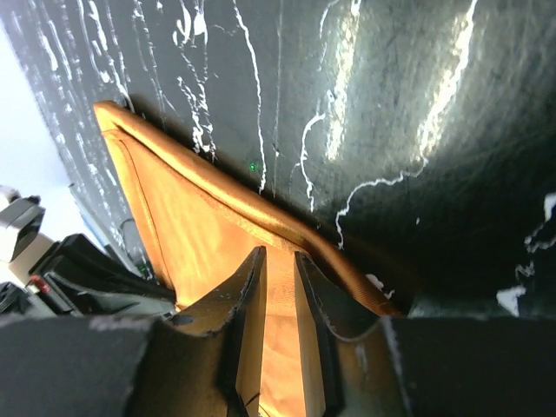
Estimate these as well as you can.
the spot at column 174, row 180 to the spot at column 478, row 70 depth separation	14.5 cm
viewer distance to the spot at column 97, row 159	39.4 cm
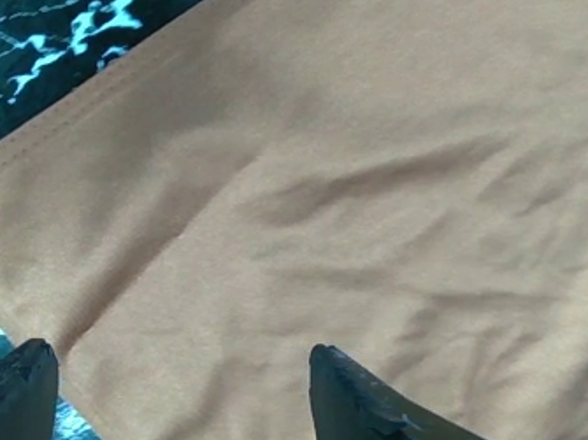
viewer distance to the spot at column 350, row 305	25.3 cm
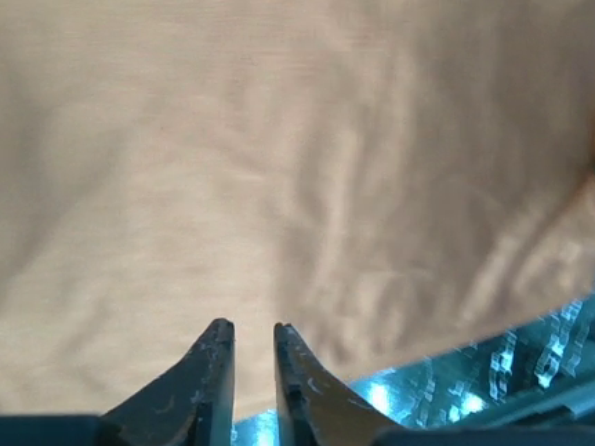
viewer distance to the spot at column 138, row 47	19.9 cm
